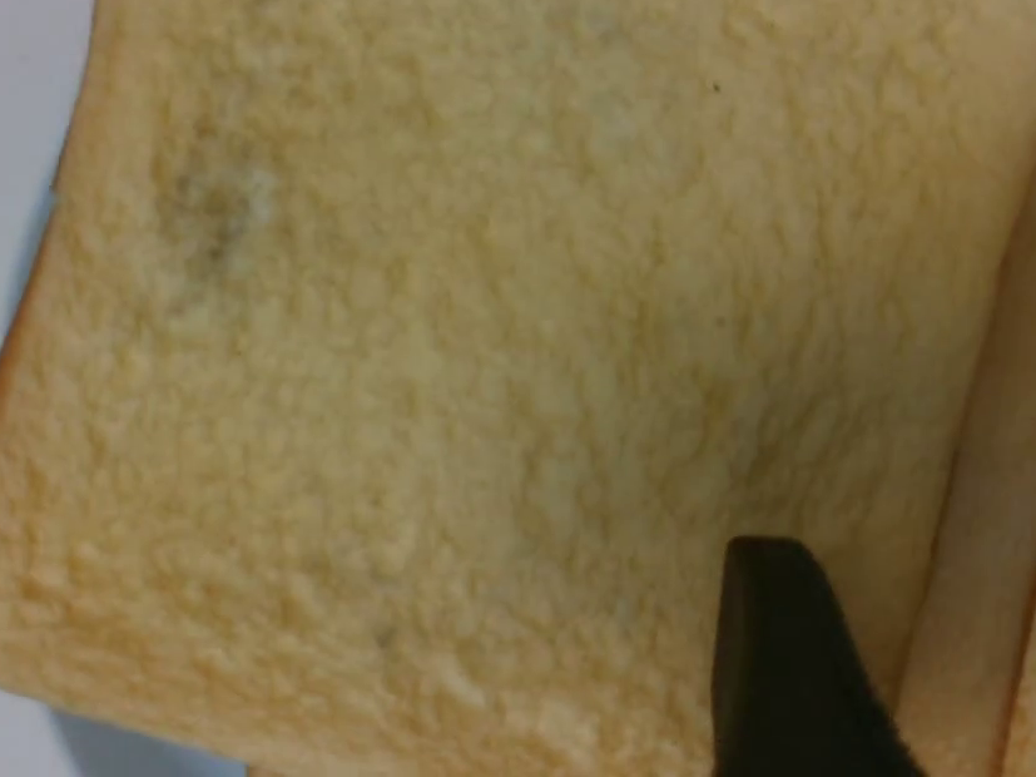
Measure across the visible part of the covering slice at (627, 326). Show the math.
Physical size: about 11.1 cm
Opposite edges: (59, 178), (961, 413)
Size in the image = sqrt((961 - 59)^2 + (413 - 178)^2) = 932 px
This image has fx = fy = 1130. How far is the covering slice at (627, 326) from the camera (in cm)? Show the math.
Depth = focal length * physical size / size in the image = 1130 * 11.1 / 932 = 13.5 cm
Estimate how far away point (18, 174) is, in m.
0.206
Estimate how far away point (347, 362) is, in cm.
13.3
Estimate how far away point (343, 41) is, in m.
0.135
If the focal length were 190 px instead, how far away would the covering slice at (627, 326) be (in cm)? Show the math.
Depth = focal length * physical size / size in the image = 190 * 11.1 / 932 = 2.3 cm
